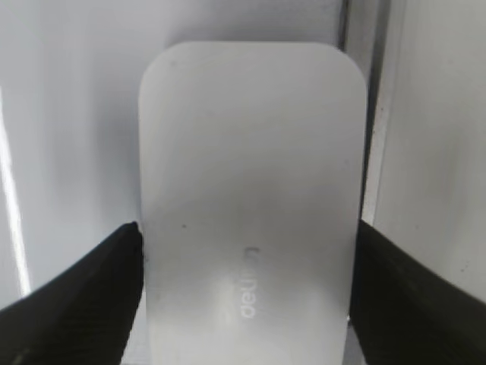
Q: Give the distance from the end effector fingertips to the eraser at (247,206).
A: 0.023 metres.
